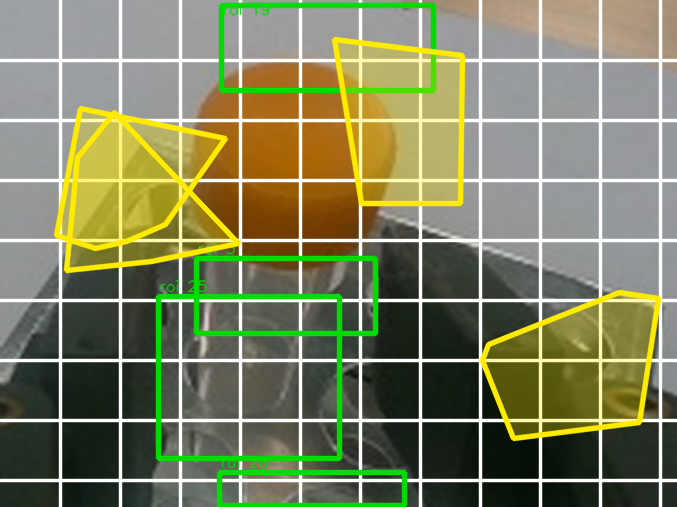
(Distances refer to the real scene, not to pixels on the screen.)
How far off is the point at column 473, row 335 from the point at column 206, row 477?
0.053 meters
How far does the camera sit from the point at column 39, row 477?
0.059 meters
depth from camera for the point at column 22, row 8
0.282 meters
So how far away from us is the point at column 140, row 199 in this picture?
0.139 meters
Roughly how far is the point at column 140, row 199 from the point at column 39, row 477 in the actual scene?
0.085 meters
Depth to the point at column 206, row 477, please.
0.112 meters
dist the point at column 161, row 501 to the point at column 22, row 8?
0.239 meters
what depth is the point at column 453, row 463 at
0.081 meters
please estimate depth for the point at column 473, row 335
0.079 meters
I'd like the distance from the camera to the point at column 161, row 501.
0.109 meters
